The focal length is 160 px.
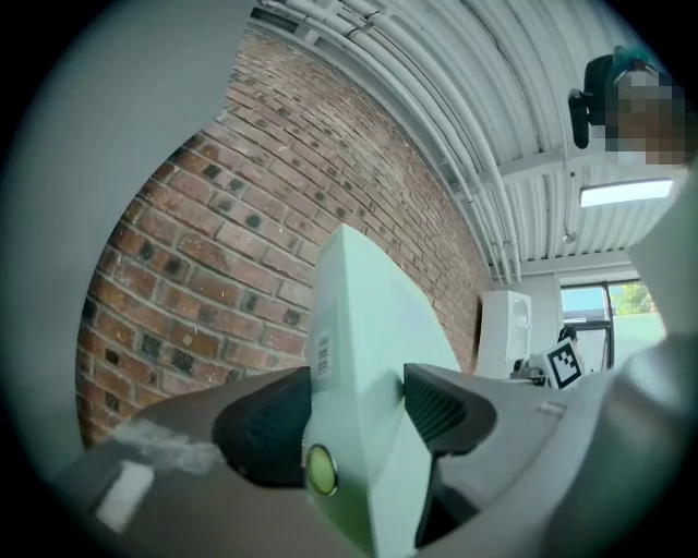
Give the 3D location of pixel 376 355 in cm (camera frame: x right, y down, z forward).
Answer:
(1.4, 4.6, 9.5)

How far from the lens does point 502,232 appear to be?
1374mm

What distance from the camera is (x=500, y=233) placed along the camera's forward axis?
1365mm

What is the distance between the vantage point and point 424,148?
993mm

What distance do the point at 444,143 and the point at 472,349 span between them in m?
1.72

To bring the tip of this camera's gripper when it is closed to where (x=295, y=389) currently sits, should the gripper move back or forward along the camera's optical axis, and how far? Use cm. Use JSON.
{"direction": "back", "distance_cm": 4.2}

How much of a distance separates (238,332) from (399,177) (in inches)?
36.10

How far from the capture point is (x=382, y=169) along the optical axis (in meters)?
0.66

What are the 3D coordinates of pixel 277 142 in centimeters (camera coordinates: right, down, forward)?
(-22.5, -41.4, 37.7)

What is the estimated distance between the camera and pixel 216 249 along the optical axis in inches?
11.39

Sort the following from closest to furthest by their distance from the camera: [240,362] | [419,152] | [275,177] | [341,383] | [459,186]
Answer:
[341,383], [240,362], [275,177], [419,152], [459,186]

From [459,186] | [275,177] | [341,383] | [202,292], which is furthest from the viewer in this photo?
[459,186]

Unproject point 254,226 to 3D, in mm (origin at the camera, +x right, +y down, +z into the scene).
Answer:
(-232, -130, 342)

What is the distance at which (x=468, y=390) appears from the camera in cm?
4.7

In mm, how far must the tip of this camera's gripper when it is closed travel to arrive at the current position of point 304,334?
326

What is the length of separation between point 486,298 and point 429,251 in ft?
3.55

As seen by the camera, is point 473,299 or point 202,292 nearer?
point 202,292

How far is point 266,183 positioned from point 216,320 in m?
0.35

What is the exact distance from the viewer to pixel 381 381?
87mm

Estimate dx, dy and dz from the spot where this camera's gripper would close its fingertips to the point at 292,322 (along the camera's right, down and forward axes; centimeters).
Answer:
(-15.6, 4.7, 27.2)

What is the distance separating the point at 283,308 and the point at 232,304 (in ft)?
0.37

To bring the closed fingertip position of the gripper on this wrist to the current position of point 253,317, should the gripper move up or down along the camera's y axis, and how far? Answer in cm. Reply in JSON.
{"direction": "down", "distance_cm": 2.8}

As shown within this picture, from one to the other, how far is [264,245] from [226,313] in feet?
0.57

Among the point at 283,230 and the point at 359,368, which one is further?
the point at 283,230

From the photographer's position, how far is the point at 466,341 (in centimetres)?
114.9

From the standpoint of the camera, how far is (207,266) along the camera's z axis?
10.90 inches

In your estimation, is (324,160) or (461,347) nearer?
(324,160)
